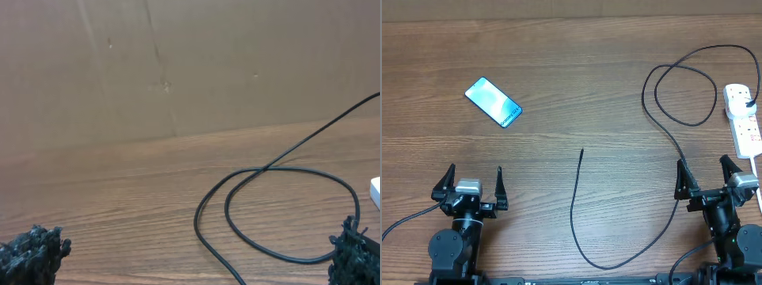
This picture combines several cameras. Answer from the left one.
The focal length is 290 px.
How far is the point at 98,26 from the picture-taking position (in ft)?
1.949

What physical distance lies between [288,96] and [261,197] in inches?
10.67

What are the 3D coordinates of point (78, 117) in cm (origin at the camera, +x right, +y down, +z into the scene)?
(-26.8, -6.1, 69.6)

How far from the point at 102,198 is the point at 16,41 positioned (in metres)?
0.428

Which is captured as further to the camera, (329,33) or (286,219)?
(329,33)

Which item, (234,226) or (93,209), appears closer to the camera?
(234,226)

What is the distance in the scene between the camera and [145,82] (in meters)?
0.629

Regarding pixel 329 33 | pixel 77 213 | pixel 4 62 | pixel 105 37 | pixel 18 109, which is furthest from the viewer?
pixel 18 109

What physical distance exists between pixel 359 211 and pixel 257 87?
0.324m

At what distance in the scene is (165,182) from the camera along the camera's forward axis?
0.496 m

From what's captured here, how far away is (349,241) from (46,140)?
778 millimetres

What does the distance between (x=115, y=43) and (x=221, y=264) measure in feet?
1.596

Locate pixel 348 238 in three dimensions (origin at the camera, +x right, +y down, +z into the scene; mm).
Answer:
(50, 30, 87)

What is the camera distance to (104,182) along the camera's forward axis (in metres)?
0.539

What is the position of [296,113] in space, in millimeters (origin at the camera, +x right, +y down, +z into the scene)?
(227, -61, 598)

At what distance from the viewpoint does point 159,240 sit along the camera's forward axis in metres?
0.372

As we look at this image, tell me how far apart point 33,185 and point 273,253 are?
49.4 centimetres

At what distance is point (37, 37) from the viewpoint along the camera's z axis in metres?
0.627

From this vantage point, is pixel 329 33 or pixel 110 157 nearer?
pixel 329 33

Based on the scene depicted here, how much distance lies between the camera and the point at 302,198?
1.267 ft

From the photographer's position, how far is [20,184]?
0.601 m

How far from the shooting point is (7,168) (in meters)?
0.695

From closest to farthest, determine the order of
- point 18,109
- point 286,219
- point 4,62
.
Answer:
point 286,219, point 4,62, point 18,109
